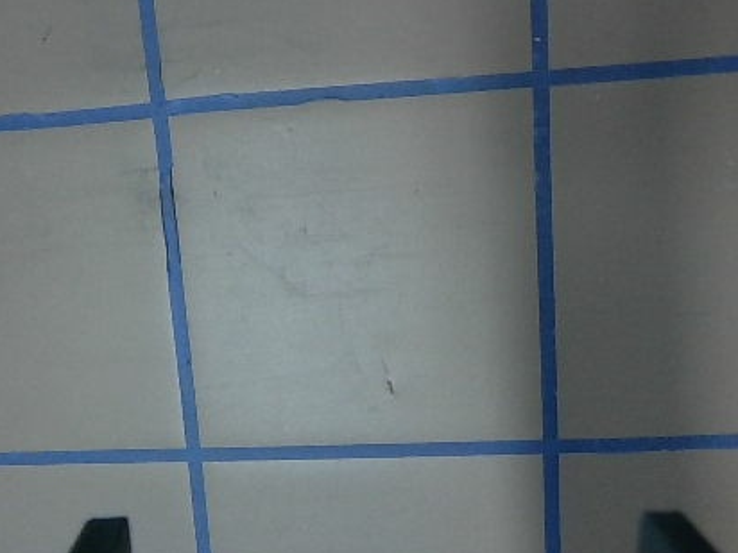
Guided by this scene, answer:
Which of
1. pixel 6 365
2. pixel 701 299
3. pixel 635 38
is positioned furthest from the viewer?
pixel 6 365

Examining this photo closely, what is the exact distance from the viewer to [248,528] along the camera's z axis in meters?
0.584

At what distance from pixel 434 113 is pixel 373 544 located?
296 mm

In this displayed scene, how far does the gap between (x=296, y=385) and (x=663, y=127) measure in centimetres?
28.4

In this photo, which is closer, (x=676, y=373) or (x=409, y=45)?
(x=409, y=45)

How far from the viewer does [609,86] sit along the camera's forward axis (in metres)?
0.506

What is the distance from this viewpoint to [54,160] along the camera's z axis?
0.533m

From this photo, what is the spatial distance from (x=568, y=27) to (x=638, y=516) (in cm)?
32.0

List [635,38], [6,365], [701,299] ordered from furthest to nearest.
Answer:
[6,365] > [701,299] > [635,38]

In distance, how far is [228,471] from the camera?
1.889ft

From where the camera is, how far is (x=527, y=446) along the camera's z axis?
560mm

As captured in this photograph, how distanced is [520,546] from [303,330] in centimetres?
20.8

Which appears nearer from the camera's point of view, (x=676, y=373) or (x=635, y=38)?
(x=635, y=38)

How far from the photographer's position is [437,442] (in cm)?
56.3

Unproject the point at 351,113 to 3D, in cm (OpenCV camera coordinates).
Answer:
(-1.1, -10.3, 51.7)

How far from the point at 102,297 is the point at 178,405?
9.0 centimetres

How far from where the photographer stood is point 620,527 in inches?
22.40

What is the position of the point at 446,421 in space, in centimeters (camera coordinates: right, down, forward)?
(5.1, 9.6, 55.9)

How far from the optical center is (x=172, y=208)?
21.12 inches

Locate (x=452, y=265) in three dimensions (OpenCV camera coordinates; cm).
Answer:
(5.3, -0.7, 53.6)

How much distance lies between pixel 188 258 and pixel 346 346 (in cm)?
12.0

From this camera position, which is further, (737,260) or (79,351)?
(79,351)

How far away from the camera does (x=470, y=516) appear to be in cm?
57.3
